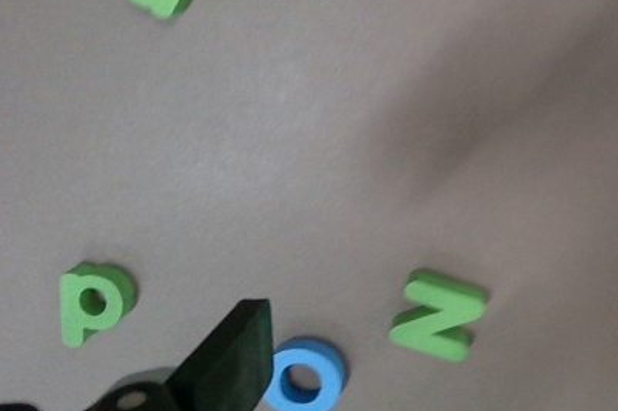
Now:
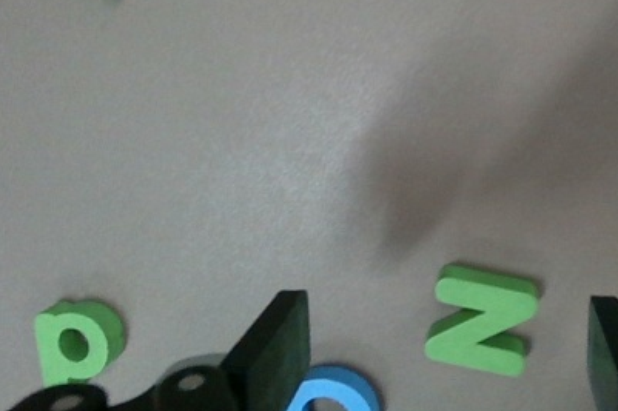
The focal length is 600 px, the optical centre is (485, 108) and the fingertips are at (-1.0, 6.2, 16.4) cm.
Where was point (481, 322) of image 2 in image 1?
[437, 318]
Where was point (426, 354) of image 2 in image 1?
[388, 338]
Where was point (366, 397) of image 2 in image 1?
[335, 366]
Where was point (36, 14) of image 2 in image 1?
[98, 28]
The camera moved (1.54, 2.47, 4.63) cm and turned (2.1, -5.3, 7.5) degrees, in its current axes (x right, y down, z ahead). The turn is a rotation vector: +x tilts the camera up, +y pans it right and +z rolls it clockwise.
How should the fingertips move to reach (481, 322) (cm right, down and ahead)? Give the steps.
Match in image 1: (437, 318)
Lens distortion: small
With the camera's turn undone = (437, 318) rotated by (-2.1, 5.3, -7.5) degrees = (522, 344)
Disparity in x = 522 - 481 = 41 px
Pixels from centre = 522 - 485 = 37 px
Depth = (focal length * move right - pixels from centre * move ahead) / disparity = (600 * 1.54 - 37 * 4.63) / 41 = (924 - 171.31) / 41 = 752.69 / 41 = 18.4 cm
Right of the camera = (x - centre x) * depth / focal length = (481 - 485) * 18.4 / 600 = -0.1 cm
Down from the camera = (y - centre y) * depth / focal length = (322 - 108) * 18.4 / 600 = 6.6 cm
From the fingertips = (right, down, depth) - fingertips = (-0.1, 6.6, 18.4) - (-1.0, 6.2, 16.4) = (0.9, 0.4, 2.0) cm
Would closing now pinch that exact spot? no
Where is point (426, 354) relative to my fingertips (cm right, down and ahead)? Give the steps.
Match in image 1: (388, 338)
Lens distortion: small
With the camera's turn undone = (388, 338) rotated by (-2.1, 5.3, -7.5) degrees = (475, 369)
Disparity in x = 475 - 426 = 49 px
Pixels from centre = 475 - 485 = -10 px
Depth = (focal length * move right - pixels from centre * move ahead) / disparity = (600 * 1.54 - (-10) * 4.63) / 49 = (924 - (-46.3)) / 49 = 970.3 / 49 = 19.8 cm
Right of the camera = (x - centre x) * depth / focal length = (426 - 485) * 19.8 / 600 = -1.9 cm
Down from the camera = (y - centre y) * depth / focal length = (354 - 108) * 19.8 / 600 = 8.1 cm
From the fingertips = (right, down, depth) - fingertips = (-1.9, 8.1, 19.8) - (-1.0, 6.2, 16.4) = (-0.9, 1.9, 3.4) cm
Would closing now pinch that exact spot? no
